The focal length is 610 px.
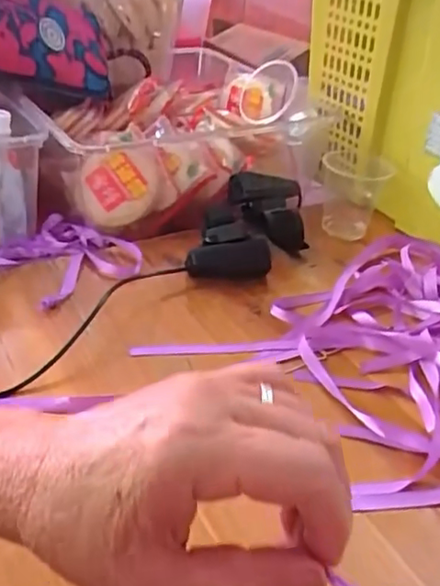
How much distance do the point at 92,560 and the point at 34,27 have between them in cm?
59.6

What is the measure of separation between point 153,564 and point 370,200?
524 mm

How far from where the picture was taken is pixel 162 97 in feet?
2.57

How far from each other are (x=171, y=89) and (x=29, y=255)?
1.129 ft

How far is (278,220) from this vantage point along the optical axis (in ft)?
1.96

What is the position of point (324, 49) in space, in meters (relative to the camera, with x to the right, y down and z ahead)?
(0.113, -0.262, 0.669)

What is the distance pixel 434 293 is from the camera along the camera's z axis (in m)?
0.50

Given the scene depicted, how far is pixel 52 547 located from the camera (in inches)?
7.54

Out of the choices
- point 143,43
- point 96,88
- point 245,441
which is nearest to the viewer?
point 245,441

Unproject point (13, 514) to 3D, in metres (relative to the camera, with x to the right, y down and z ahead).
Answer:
(-0.069, 0.073, 0.196)

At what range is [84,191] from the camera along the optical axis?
0.60 metres

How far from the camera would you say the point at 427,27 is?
0.56m

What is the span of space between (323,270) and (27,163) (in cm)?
30.5

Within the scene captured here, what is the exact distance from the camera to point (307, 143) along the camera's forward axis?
69.3 centimetres

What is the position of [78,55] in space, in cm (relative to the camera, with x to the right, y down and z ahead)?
(-16.1, -27.0, 70.1)

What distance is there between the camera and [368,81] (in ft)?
2.07

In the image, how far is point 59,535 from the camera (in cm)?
19.0

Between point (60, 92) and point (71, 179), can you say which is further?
point (60, 92)

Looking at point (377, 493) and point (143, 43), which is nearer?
point (377, 493)

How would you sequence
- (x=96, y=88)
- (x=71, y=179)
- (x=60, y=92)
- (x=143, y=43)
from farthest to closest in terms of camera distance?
(x=143, y=43) > (x=96, y=88) > (x=60, y=92) > (x=71, y=179)

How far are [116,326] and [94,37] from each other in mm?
451

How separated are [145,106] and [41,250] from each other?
0.29 meters

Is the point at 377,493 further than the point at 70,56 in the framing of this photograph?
No
